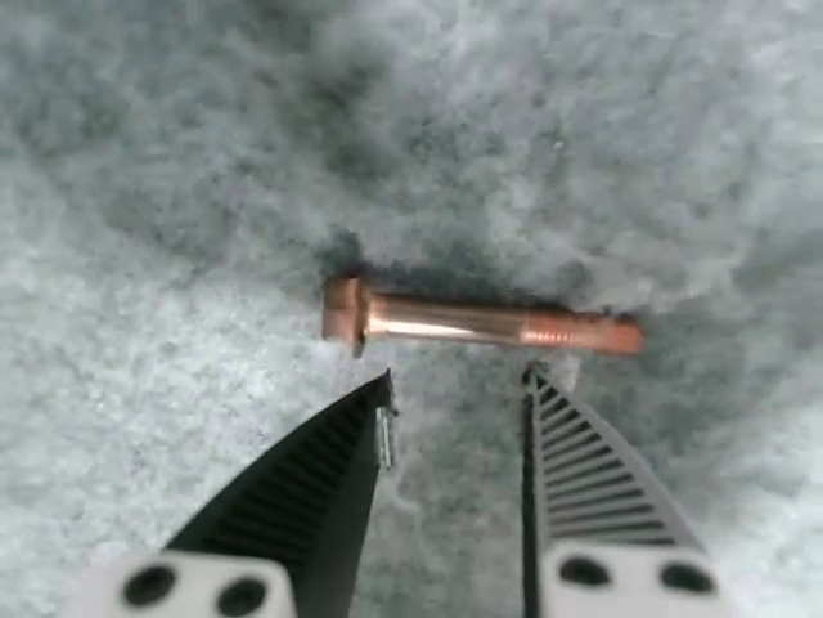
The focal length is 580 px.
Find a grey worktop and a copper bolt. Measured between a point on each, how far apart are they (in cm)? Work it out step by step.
Grey worktop: pixel (156, 193), depth ~ 12.5 cm
Copper bolt: pixel (482, 323), depth ~ 13.2 cm
Difference across the image ~ 7.7 cm
Depth difference = 13.2 - 12.5 = 0.7 cm
Distance = sqrt(difference across the image**2 + depth difference**2) = sqrt(7.7**2 + 0.7**2) = 7.7 cm
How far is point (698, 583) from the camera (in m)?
0.072
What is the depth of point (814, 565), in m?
0.173
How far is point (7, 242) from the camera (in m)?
0.127
